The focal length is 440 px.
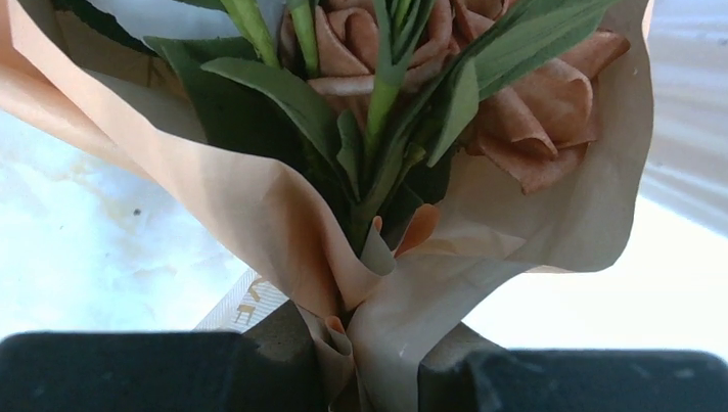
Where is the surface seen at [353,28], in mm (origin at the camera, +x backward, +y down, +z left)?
(-124, -50, 3)

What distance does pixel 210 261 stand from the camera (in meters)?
0.20

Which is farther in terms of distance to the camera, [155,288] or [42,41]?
[155,288]

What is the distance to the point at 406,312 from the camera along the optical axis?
0.09 meters

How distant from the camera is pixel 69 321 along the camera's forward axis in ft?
0.64

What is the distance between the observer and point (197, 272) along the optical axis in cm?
19.8

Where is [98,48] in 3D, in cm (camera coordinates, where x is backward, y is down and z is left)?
(-14.2, -5.1, 8.7)

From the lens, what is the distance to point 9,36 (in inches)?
5.61

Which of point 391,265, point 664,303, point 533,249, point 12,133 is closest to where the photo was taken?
point 391,265

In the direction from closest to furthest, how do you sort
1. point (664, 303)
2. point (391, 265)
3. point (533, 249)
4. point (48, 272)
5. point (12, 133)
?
point (391, 265)
point (533, 249)
point (12, 133)
point (48, 272)
point (664, 303)

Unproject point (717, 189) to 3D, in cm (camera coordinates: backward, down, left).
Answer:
(-13.5, -0.5, -10.9)

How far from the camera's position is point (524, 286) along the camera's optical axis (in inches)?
9.48

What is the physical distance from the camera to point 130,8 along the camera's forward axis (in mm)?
147

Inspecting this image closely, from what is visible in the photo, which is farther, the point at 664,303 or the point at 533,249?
the point at 664,303

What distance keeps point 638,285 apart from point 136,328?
273mm

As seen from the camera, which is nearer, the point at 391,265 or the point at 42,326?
the point at 391,265

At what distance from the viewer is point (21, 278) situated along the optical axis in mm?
182

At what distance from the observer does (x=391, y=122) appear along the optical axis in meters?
0.11

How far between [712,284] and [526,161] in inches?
8.88

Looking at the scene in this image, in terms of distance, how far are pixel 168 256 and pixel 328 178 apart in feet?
0.37

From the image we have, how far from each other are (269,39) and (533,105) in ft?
0.27

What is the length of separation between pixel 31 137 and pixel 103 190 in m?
0.03

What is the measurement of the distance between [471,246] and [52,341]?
4.57 inches
